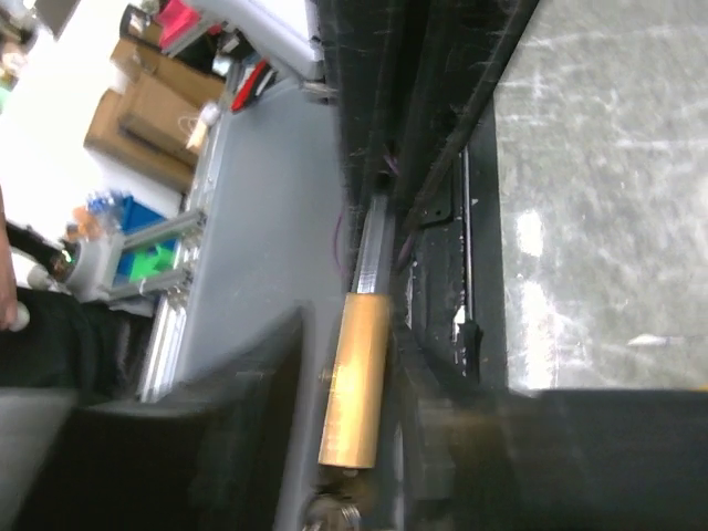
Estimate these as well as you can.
Could you estimate how far pixel (340, 210) is from the camera? [cm]
61.2

Which one is farther, camera-wise: pixel (461, 74) or pixel (335, 181)?
pixel (335, 181)

For my depth test, please say which of pixel (106, 123) and pixel (491, 305) is the farther object.
pixel (106, 123)

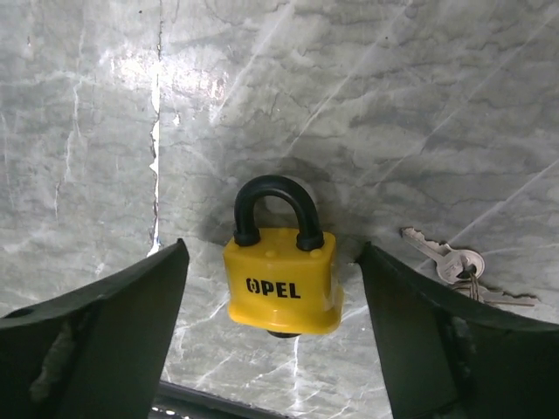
Could you estimate how far pixel (260, 93) is from the camera? [cm]
12.0

Which one is farther, camera-wise: pixel (376, 188) or pixel (341, 383)?
pixel (341, 383)

For my depth test, please say which of pixel (227, 101) and pixel (148, 207) is the farther object.
pixel (148, 207)

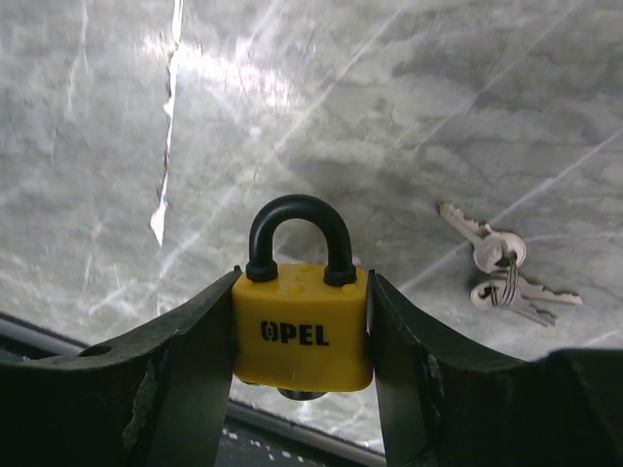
Could you estimate how far pixel (259, 111) is from the camera? [cm]
13.5

Which one is farther, camera-wise: pixel (499, 286) or pixel (103, 38)?
pixel (499, 286)

For my depth test, please say which of pixel (440, 38) and pixel (101, 238) is the farther object.
pixel (101, 238)

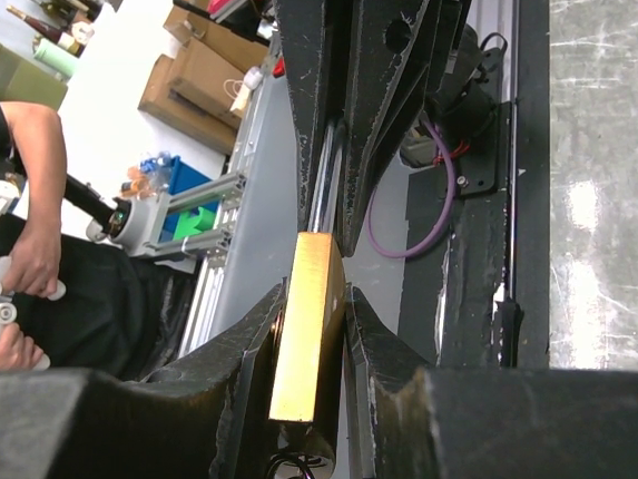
Could you estimate how far pixel (452, 329) is from the camera? [cm]
44.3

Which one is farther, camera-wise: pixel (165, 144) or pixel (507, 430)?
pixel (165, 144)

For my depth test, please say which of pixel (573, 125) and pixel (127, 46) is the farther object.
pixel (127, 46)

